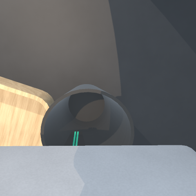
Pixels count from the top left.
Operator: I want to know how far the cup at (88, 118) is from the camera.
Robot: 28.2 cm
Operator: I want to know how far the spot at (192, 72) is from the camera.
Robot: 28.2 cm
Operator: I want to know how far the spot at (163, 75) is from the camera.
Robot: 27.9 cm
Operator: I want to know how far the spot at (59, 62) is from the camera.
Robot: 26.5 cm
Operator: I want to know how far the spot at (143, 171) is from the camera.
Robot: 7.5 cm
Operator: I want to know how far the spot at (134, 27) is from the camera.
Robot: 26.2 cm
